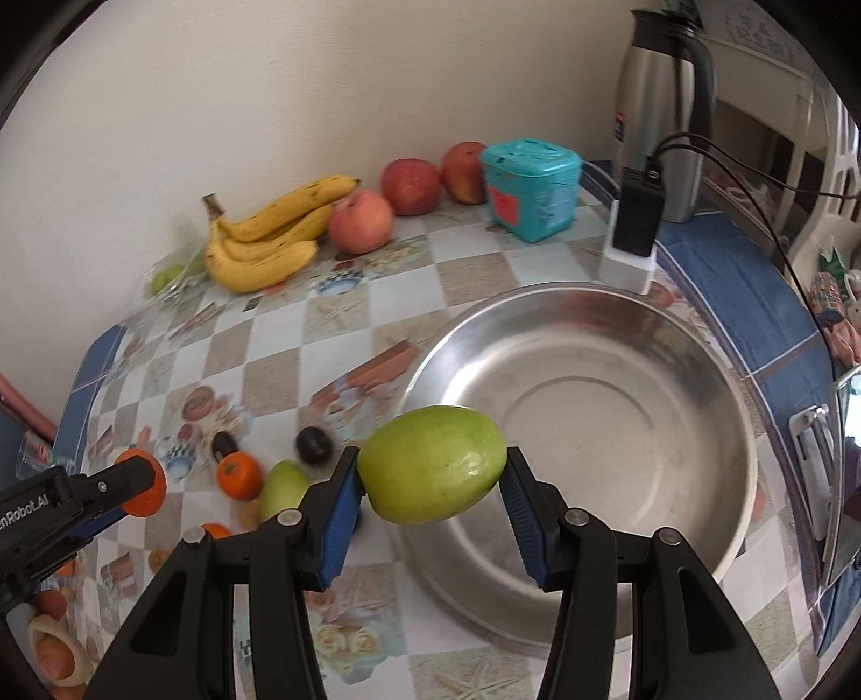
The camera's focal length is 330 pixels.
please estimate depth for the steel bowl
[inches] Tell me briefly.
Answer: About 7.3 inches.
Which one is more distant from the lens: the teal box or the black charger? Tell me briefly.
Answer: Farther: the teal box
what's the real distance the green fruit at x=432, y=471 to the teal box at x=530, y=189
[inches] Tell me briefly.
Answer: About 10.2 inches apart.
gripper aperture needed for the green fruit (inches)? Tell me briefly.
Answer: roughly 1.9 inches
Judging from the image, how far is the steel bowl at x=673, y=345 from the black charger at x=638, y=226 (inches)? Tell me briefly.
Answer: 3.8 inches or so.
